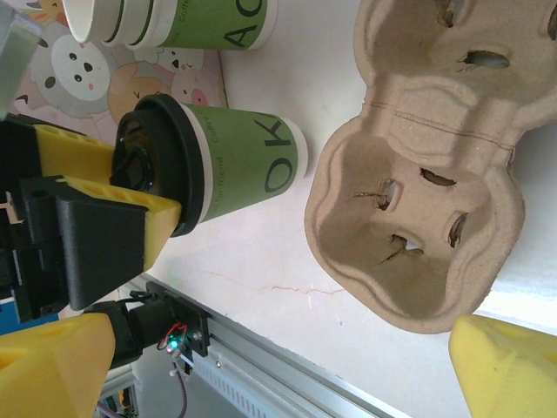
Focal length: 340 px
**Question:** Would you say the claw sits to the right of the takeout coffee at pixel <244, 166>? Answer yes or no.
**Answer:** yes

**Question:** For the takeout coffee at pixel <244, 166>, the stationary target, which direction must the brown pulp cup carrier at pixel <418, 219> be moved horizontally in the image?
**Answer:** left

